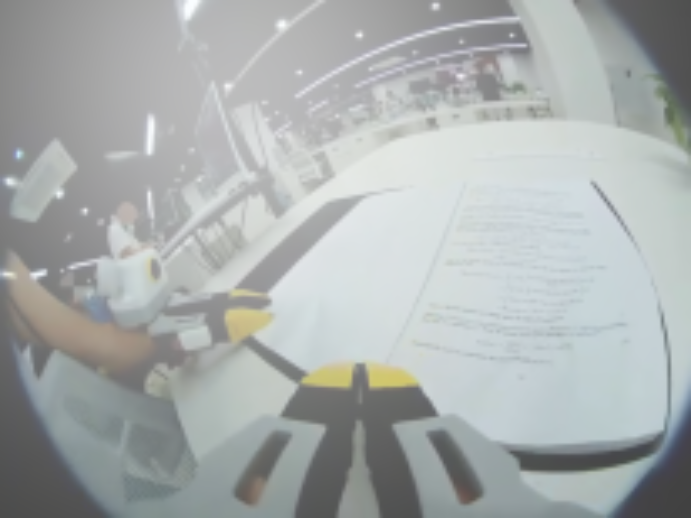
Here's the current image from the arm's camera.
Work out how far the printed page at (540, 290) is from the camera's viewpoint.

10.5 cm

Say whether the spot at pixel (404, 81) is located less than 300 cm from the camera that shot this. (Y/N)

N

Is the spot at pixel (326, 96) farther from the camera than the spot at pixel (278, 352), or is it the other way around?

The spot at pixel (326, 96)

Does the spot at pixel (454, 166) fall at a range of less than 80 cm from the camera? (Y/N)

Y

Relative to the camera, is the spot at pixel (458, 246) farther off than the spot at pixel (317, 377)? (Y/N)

Y

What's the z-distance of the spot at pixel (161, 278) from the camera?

17.8 cm

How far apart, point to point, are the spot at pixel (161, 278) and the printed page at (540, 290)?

32.8 cm

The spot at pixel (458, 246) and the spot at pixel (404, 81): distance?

658.6 cm

